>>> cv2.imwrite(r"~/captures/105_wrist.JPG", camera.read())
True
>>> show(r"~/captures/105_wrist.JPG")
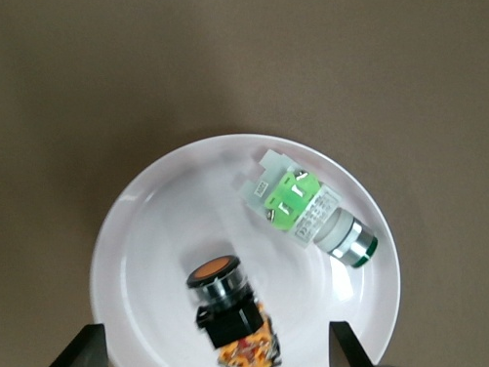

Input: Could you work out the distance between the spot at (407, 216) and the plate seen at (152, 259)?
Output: 16.4 cm
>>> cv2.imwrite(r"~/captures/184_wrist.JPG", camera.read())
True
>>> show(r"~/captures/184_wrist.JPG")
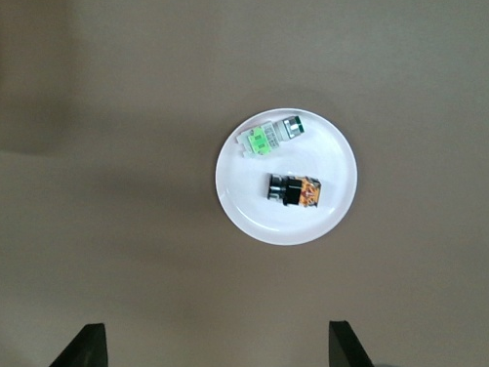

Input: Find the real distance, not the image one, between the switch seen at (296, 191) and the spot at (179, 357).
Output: 34.3 cm
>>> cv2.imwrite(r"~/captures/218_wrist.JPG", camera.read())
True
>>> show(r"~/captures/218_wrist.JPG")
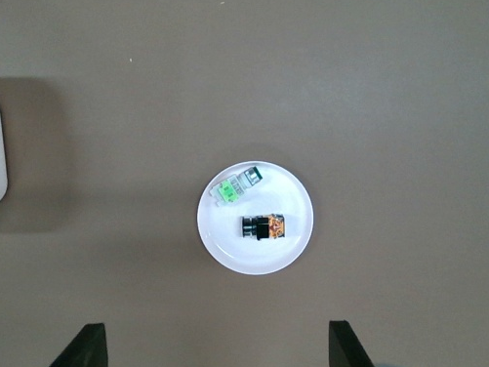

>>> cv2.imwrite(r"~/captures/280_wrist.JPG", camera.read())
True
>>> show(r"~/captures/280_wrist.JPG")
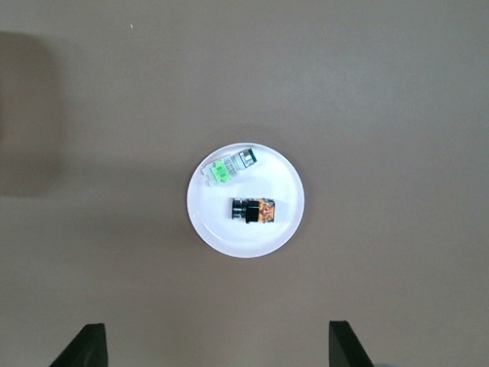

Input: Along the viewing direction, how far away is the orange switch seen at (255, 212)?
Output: 58.7 cm
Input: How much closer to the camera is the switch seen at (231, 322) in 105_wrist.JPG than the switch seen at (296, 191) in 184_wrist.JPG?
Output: 27.7 cm
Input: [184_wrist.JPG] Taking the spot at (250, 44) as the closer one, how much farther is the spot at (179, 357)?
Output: 12.8 cm
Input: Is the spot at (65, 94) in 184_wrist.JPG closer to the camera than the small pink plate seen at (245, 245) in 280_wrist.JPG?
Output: Yes
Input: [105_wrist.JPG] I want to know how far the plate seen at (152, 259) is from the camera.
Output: 23.8 cm
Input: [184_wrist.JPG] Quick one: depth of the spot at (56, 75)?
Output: 50.6 cm
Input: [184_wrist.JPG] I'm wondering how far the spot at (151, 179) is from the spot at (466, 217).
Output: 43.6 cm
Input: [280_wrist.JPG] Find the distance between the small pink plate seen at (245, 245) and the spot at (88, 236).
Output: 26.5 cm
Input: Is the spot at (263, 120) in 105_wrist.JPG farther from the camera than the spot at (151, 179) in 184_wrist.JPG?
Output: No
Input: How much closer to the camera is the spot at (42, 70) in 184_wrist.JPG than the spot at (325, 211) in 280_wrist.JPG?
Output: 10.9 cm
